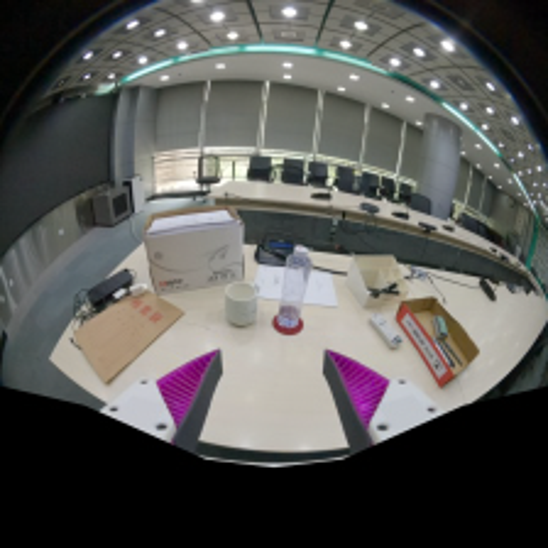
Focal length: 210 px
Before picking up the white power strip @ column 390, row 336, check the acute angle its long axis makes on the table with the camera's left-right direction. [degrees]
Around 68°.
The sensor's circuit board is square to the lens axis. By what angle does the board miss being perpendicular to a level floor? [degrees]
Around 33°.
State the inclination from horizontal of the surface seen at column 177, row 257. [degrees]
Around 88°.
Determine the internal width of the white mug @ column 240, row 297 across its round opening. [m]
Around 0.08 m.
